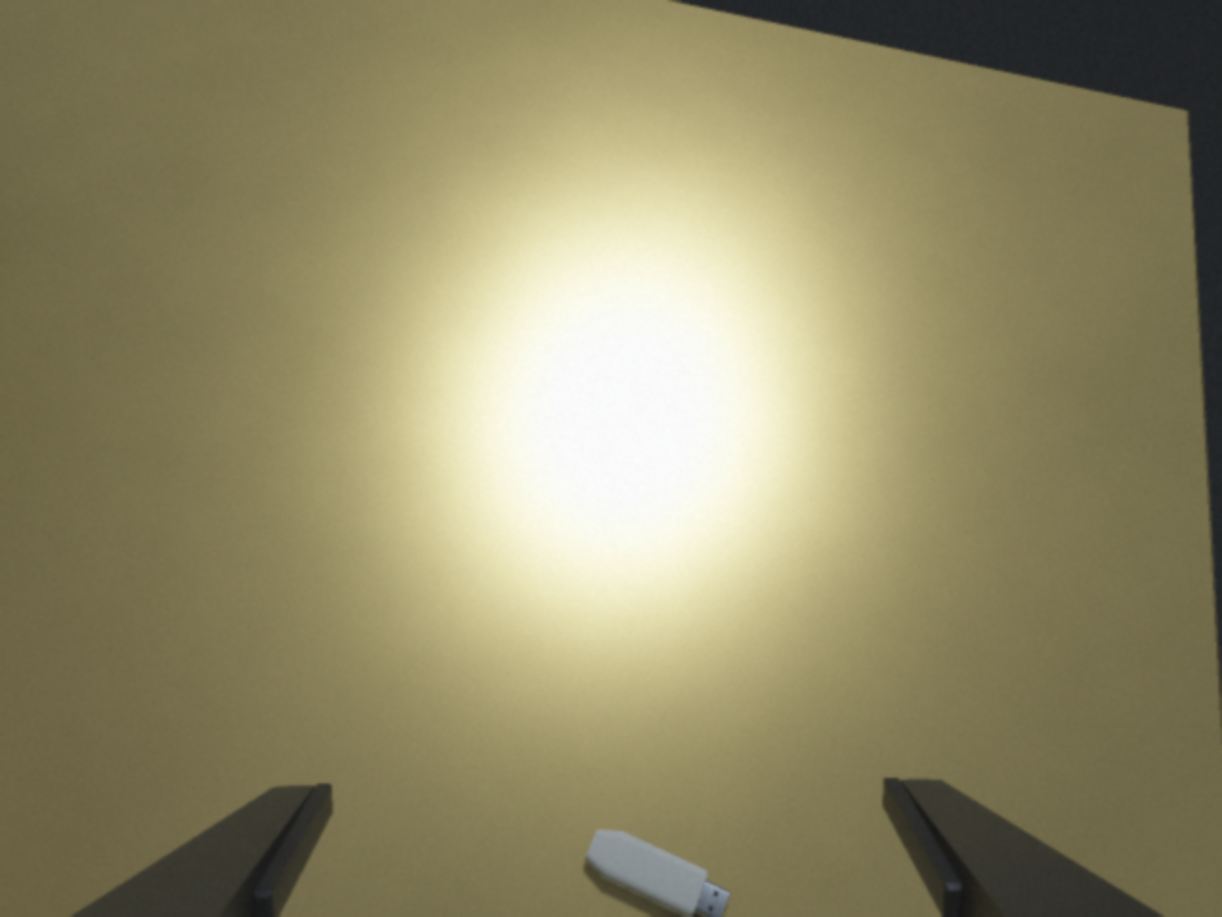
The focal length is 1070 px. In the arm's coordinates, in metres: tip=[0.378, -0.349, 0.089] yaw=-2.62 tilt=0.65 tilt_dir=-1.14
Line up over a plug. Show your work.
Plug: at (655, 874)
Going straight down, the gripper lands at: (573, 892)
Offset right in the image ~ 0.020 m
Offset up in the image ~ 0.003 m
Image right, in the arm's axes = (cos(yaw), sin(yaw)) = (cos(-2.62), sin(-2.62)) = (-0.867, -0.498)
Image up, in the arm's axes = (-sin(yaw), cos(yaw)) = (0.498, -0.867)
Move = offset right * image right + offset up * image up = 0.020 * (-0.867, -0.498) + 0.003 * (0.498, -0.867) = (-0.016, -0.013) m
Target = tip + move = (0.378, -0.349) + (-0.016, -0.013) = (0.362, -0.362) m
Length of the move = sqrt((-0.016)**2 + (-0.013)**2) = 0.021 m
Lined up before the move (within 0.02 m)? 0.021 >= 0.02, so no
